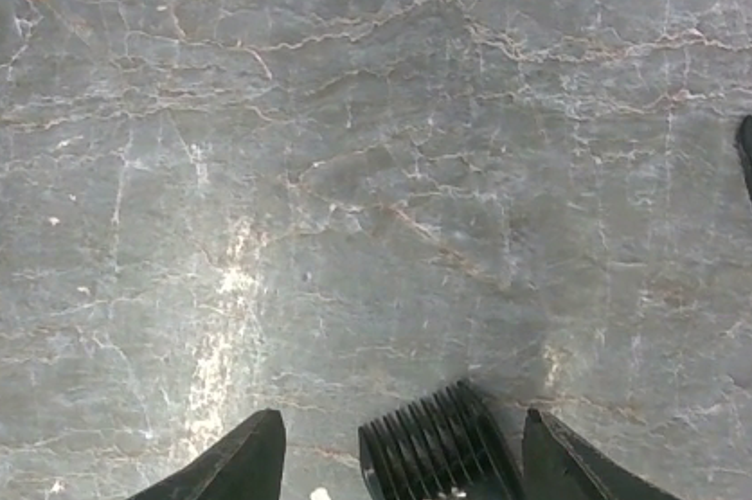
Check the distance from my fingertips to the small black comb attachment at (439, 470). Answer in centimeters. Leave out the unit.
9.0
